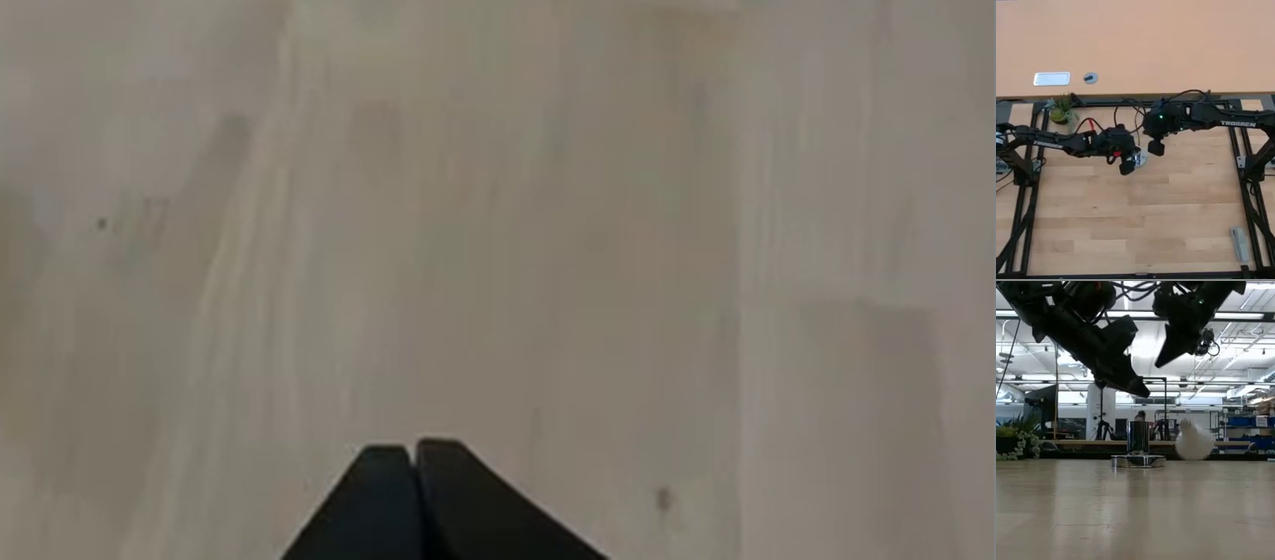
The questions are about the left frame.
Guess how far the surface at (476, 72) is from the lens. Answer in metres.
0.306
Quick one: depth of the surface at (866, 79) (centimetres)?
31.1
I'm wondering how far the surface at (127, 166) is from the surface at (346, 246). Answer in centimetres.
6.5
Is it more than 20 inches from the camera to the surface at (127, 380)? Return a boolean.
false
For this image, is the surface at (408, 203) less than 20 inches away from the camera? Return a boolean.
true
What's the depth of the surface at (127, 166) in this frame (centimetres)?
28.2
